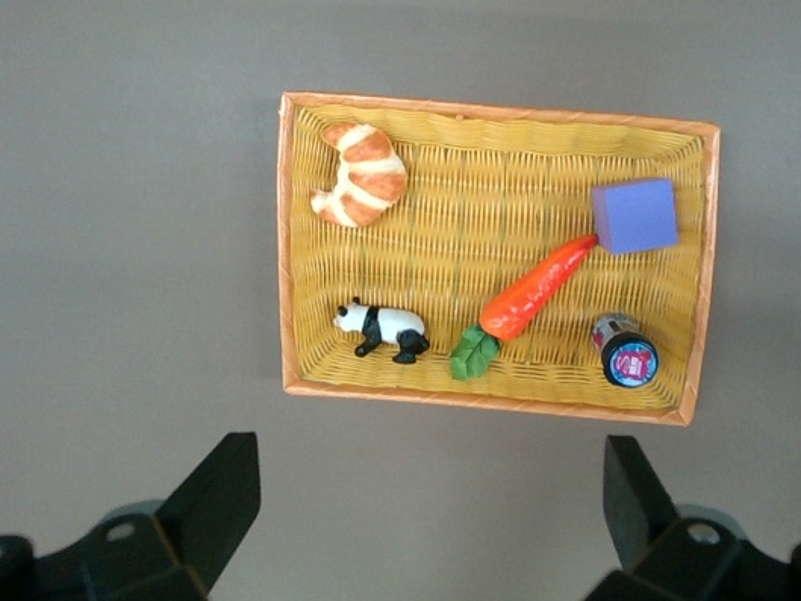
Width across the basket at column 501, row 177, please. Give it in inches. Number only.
10.9
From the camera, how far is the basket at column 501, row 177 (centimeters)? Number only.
58.6
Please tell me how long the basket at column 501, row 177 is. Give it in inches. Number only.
15.5
